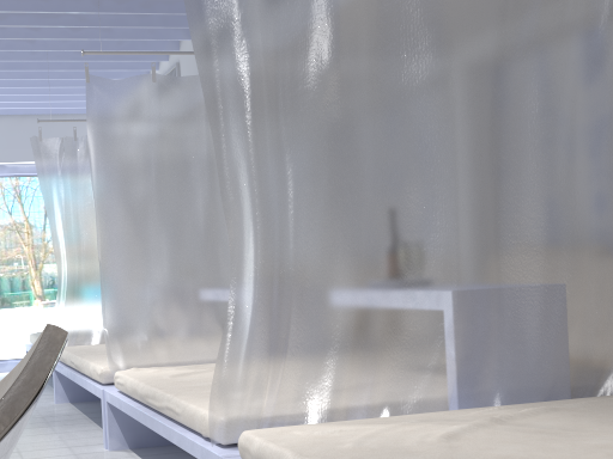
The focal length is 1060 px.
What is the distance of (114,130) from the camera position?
17.2 feet

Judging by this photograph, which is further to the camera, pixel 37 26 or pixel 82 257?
pixel 82 257

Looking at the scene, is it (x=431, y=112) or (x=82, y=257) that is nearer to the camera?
(x=431, y=112)

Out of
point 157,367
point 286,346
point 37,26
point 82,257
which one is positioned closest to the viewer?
point 286,346

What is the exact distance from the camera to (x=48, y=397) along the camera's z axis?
24.9 ft

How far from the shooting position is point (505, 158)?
3499 mm

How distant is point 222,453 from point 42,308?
8937mm

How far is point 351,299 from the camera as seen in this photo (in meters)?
3.23

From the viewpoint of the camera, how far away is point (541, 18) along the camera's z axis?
3531mm

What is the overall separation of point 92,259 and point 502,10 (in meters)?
4.50

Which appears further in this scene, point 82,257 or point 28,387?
point 82,257

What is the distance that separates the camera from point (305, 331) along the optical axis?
3.21 meters

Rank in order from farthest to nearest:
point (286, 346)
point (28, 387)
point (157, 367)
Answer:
point (157, 367) > point (286, 346) > point (28, 387)

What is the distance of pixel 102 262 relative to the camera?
5197 mm

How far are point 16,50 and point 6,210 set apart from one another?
15.3ft

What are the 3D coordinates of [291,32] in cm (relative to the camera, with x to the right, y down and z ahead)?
(-5, -59, 324)

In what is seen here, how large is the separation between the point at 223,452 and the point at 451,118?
4.08ft

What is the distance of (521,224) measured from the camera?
11.5 ft

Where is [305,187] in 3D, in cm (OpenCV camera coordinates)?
(0, -13, 323)

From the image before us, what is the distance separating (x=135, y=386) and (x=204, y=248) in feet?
3.57

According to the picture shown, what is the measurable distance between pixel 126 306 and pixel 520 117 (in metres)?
2.46

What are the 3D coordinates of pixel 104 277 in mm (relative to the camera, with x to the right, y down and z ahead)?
(-1000, 239, 5200)

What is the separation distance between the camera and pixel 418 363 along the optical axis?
3.32 m
